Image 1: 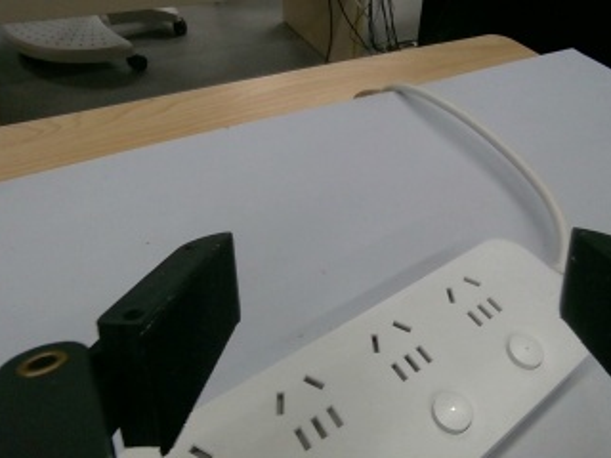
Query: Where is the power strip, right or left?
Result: Right
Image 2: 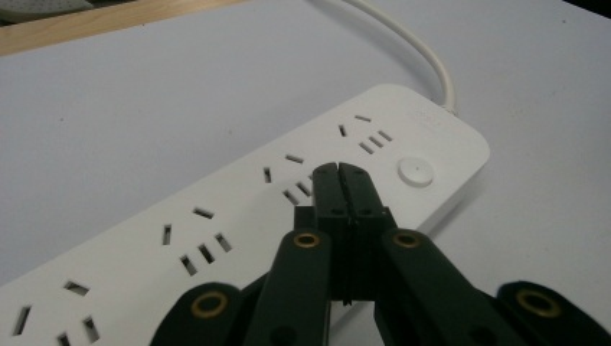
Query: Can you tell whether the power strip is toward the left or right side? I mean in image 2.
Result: Left
